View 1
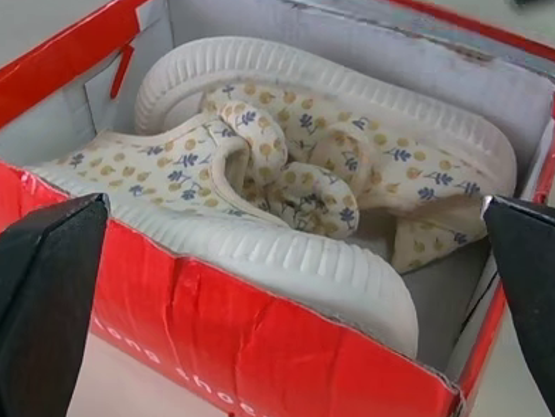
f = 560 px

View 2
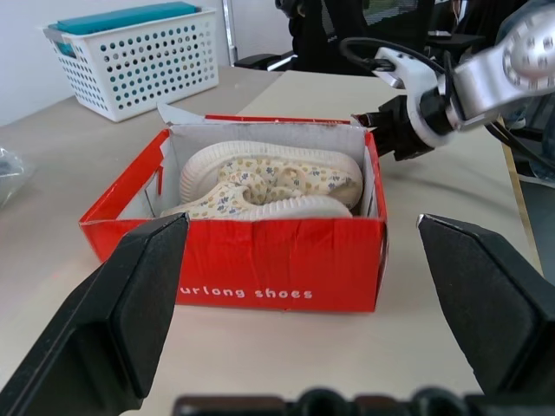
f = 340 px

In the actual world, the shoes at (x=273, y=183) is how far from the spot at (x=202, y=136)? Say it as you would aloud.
Nine centimetres.
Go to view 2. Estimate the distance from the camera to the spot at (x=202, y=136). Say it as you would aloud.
Thirty-two centimetres.
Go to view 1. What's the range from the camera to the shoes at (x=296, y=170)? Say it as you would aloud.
Twenty-three centimetres.
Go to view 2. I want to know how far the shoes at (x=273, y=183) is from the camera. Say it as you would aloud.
Twenty-nine centimetres.
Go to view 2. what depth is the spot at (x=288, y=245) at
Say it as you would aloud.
Twenty-one centimetres.
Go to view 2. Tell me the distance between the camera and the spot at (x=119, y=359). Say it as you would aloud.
Six centimetres.
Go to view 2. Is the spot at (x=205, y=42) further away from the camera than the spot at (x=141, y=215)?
Yes.
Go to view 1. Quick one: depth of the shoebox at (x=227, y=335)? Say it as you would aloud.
Sixteen centimetres.
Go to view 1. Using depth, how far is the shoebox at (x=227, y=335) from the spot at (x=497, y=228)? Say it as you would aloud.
Nine centimetres.
